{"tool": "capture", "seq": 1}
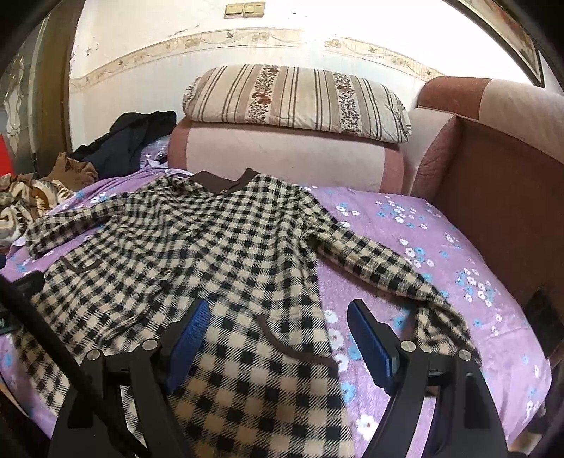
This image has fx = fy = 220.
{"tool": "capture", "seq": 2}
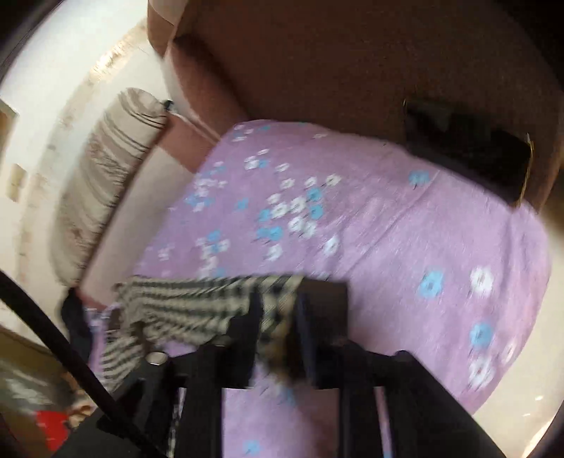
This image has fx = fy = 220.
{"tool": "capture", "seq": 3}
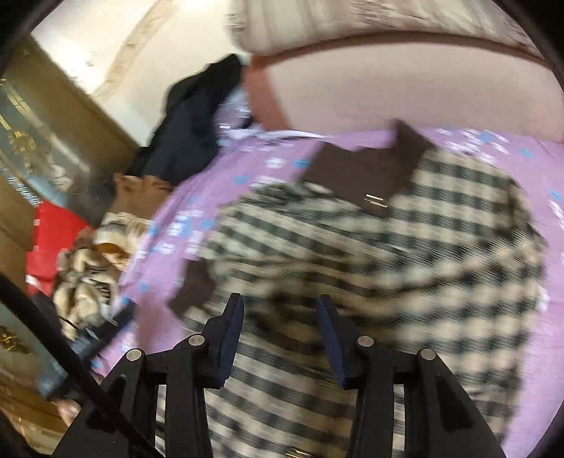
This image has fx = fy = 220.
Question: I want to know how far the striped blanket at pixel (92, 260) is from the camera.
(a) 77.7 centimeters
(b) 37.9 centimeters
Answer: (b) 37.9 centimeters

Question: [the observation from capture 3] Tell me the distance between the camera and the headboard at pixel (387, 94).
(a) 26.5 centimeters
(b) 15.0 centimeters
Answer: (a) 26.5 centimeters

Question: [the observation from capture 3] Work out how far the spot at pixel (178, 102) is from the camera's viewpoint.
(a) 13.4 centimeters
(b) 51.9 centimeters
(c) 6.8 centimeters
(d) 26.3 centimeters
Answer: (b) 51.9 centimeters

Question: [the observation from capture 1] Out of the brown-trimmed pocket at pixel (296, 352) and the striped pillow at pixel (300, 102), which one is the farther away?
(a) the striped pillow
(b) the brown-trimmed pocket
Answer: (a) the striped pillow

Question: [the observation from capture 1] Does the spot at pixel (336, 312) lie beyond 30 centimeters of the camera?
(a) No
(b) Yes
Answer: (a) No

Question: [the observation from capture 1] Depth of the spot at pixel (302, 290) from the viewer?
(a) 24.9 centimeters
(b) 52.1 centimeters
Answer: (a) 24.9 centimeters

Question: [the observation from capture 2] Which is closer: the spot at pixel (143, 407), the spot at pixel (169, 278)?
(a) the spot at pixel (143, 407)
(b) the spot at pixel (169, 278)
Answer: (a) the spot at pixel (143, 407)

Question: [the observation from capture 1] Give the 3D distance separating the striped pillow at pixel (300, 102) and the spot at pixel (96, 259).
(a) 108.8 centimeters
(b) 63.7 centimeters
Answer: (b) 63.7 centimeters

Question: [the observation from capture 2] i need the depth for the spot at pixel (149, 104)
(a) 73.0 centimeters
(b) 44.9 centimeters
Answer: (b) 44.9 centimeters

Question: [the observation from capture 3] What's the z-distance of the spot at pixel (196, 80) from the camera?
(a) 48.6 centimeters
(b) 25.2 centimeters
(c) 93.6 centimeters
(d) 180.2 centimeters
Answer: (a) 48.6 centimeters

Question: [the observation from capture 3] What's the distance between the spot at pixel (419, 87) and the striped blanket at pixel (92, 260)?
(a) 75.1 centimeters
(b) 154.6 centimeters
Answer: (a) 75.1 centimeters

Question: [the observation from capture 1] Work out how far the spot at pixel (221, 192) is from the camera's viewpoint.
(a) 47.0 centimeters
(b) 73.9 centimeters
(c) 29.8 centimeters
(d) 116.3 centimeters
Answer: (a) 47.0 centimeters

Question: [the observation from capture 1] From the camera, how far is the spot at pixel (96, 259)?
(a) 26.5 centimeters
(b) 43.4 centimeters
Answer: (a) 26.5 centimeters

